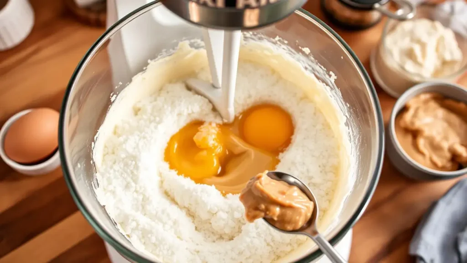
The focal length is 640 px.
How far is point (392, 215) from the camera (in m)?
0.519
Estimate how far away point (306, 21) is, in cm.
46.7
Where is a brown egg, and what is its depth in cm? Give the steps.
Location: (33, 136)
Edges: (10, 158), (58, 112)
Size in the image = sqrt((58 - 10)**2 + (158 - 112)**2) = 66 px
True size ~ 5.2 cm
Depth = focal length * true size / size in the image = 640 * 5.2 / 66 = 50.4 cm
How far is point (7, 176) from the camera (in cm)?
51.5
